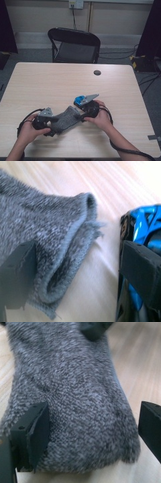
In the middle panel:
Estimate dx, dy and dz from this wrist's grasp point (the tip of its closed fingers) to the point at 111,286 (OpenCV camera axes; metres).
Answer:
(0.028, 0.032, 0.013)

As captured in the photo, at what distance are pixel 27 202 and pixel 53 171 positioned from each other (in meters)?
0.08

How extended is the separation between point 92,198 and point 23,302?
0.312 feet

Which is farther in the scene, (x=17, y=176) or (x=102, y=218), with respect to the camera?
(x=17, y=176)

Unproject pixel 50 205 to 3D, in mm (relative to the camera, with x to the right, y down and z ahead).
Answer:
(-28, -33, 131)

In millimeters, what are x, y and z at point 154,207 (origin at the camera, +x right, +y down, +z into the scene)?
(69, -32, 144)

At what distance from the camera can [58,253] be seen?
0.10m

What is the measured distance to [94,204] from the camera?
12.7 cm

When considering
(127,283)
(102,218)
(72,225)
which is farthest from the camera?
(102,218)

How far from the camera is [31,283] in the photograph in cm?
8.2

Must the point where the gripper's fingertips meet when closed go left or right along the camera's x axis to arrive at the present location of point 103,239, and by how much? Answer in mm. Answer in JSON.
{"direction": "right", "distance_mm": 25}

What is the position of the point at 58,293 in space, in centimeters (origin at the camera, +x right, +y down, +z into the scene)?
(-1.5, 3.6, 10.0)

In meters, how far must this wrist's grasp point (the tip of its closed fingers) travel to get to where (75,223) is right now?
0.02

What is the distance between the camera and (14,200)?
0.434ft

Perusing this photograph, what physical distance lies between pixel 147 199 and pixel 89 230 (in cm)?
10.4

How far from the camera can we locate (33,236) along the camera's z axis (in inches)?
3.97

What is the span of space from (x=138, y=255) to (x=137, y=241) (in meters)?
0.04

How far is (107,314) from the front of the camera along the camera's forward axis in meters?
0.12

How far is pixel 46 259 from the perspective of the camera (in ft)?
0.31

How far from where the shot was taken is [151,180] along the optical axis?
186 mm

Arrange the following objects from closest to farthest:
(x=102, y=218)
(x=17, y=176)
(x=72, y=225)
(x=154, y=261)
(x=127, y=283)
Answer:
(x=154, y=261) → (x=127, y=283) → (x=72, y=225) → (x=102, y=218) → (x=17, y=176)

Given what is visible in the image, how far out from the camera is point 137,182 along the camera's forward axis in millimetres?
184

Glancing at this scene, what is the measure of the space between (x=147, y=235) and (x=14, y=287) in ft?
0.35

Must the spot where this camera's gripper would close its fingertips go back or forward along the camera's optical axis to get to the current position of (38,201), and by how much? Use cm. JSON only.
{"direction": "forward", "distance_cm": 2.2}

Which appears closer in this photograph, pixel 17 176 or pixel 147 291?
pixel 147 291

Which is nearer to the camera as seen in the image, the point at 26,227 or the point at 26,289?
the point at 26,289

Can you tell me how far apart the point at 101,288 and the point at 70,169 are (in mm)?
154
